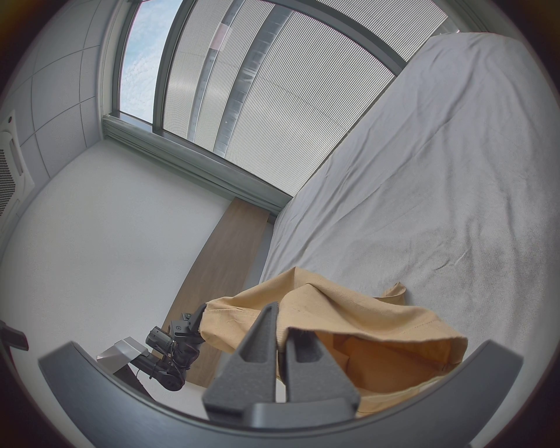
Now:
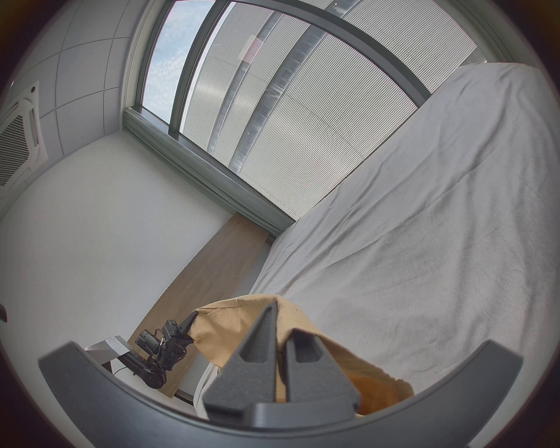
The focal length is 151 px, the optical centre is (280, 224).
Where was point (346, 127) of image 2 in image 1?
[330, 101]
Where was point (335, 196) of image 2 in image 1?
[329, 164]
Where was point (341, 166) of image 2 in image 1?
[330, 138]
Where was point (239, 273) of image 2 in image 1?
[250, 253]
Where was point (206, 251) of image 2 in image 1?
[214, 238]
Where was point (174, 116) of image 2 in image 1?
[157, 114]
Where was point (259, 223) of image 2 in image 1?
[259, 204]
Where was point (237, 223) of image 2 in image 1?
[238, 207]
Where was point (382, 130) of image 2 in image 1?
[365, 99]
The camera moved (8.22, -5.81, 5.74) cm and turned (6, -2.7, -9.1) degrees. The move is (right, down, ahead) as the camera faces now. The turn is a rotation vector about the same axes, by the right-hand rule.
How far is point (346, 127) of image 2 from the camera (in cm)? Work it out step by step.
Same point in image 1: (330, 101)
Lens distortion: too large to triangulate
Depth ~ 86.2 cm
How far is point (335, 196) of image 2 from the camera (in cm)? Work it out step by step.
Same point in image 1: (329, 164)
Lens distortion: small
Corrected for the turn = (329, 164) rotated by (-6, 2.7, 9.1) degrees = (343, 190)
Disparity in x = 343 - 335 = 8 px, too small to triangulate
Depth ~ 87.4 cm
